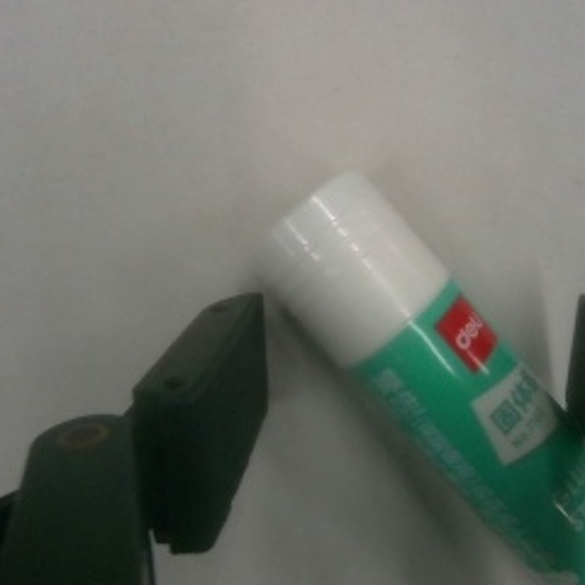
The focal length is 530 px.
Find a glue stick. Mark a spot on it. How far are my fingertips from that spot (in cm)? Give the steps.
Where the fingertips would meet: at (411, 323), depth ≈ 11.2 cm
Glue stick: at (354, 274), depth ≈ 8.4 cm
Ahead = object depth - fingertip depth = 8.4 - 11.2 = -2.8 cm
Right of the fingertips ≈ -1.1 cm
Down from the fingertips ≈ -0.9 cm
Straight-line distance = sqrt(ahead^2 + right^2 + down^2) = sqrt((-2.8)^2 + (-1.1)^2 + (-0.9)^2) = 3.1 cm
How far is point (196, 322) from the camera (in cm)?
7.9
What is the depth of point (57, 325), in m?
0.10
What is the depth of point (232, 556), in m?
0.11
